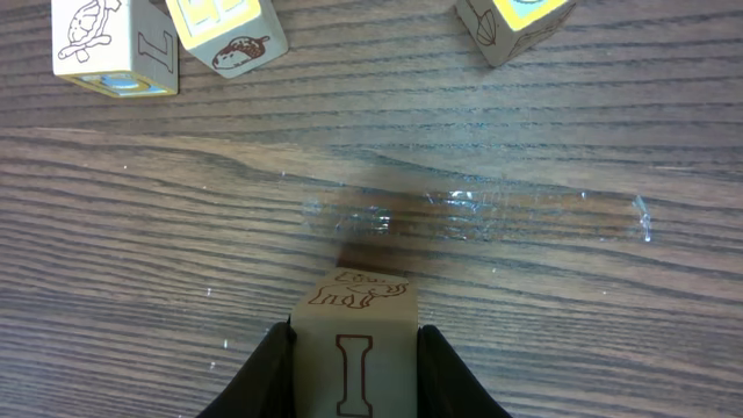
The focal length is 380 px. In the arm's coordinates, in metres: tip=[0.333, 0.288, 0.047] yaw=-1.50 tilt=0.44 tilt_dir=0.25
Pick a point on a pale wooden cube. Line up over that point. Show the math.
Pale wooden cube: at (354, 319)
Going straight down, the gripper lands at: (367, 345)
Gap right in the image ~ -0.001 m
Gap up in the image ~ 0.010 m
Image right, in the arm's axes = (cos(yaw), sin(yaw)) = (cos(-1.50), sin(-1.50)) = (0.071, -0.997)
Image up, in the arm's axes = (-sin(yaw), cos(yaw)) = (0.997, 0.071)
Move = gap right * image right + gap up * image up = -0.001 * (0.071, -0.997) + 0.010 * (0.997, 0.071) = (0.010, 0.002) m
Goal = tip + move = (0.333, 0.288) + (0.010, 0.002) = (0.343, 0.290) m
Distance to move = sqrt(0.010**2 + 0.002**2) = 0.010 m
Lined up to begin with (within 0.02 m)? 0.010 < 0.02, so yes
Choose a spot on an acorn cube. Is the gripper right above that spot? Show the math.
Acorn cube: at (226, 36)
Going straight down, the gripper lands at: (367, 345)
Gap right in the image ~ -0.051 m
Gap up in the image ~ 0.094 m
Image right, in the arm's axes = (cos(yaw), sin(yaw)) = (cos(-1.50), sin(-1.50)) = (0.071, -0.997)
Image up, in the arm's axes = (-sin(yaw), cos(yaw)) = (0.997, 0.071)
Move = gap right * image right + gap up * image up = -0.051 * (0.071, -0.997) + 0.094 * (0.997, 0.071) = (0.090, 0.058) m
Goal = tip + move = (0.333, 0.288) + (0.090, 0.058) = (0.423, 0.346) m
Distance to move = sqrt(0.090**2 + 0.058**2) = 0.107 m
Lined up (within 0.02 m)? 0.107 >= 0.02, so no
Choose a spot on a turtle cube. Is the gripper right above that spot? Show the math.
Turtle cube: at (114, 48)
Going straight down, the gripper lands at: (367, 345)
Gap right in the image ~ -0.092 m
Gap up in the image ~ 0.091 m
Image right, in the arm's axes = (cos(yaw), sin(yaw)) = (cos(-1.50), sin(-1.50)) = (0.071, -0.997)
Image up, in the arm's axes = (-sin(yaw), cos(yaw)) = (0.997, 0.071)
Move = gap right * image right + gap up * image up = -0.092 * (0.071, -0.997) + 0.091 * (0.997, 0.071) = (0.084, 0.098) m
Goal = tip + move = (0.333, 0.288) + (0.084, 0.098) = (0.417, 0.386) m
Distance to move = sqrt(0.084**2 + 0.098**2) = 0.129 m
Lined up (within 0.02 m)? 0.129 >= 0.02, so no
